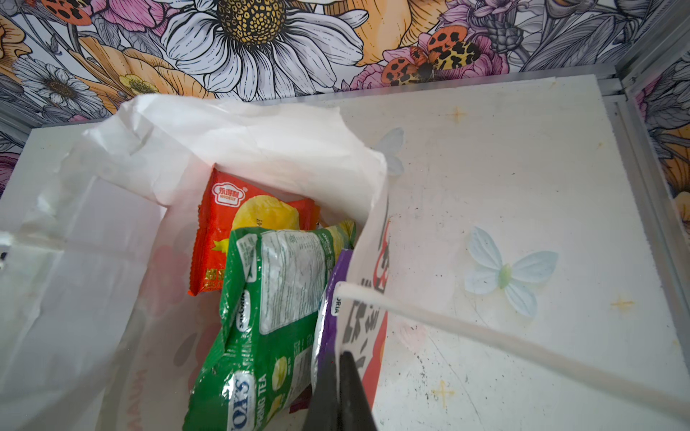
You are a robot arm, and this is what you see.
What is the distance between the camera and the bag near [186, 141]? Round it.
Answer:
15 cm
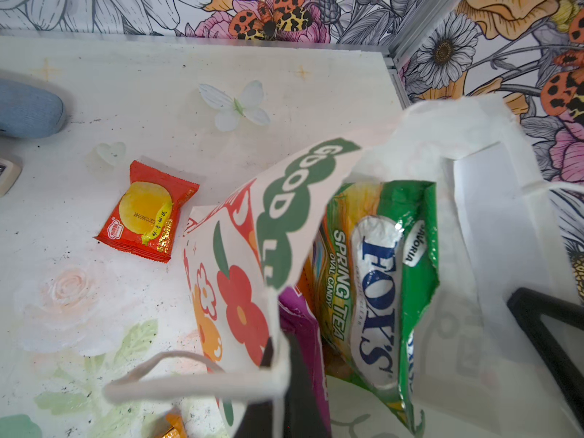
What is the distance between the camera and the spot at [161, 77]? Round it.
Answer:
36 cm
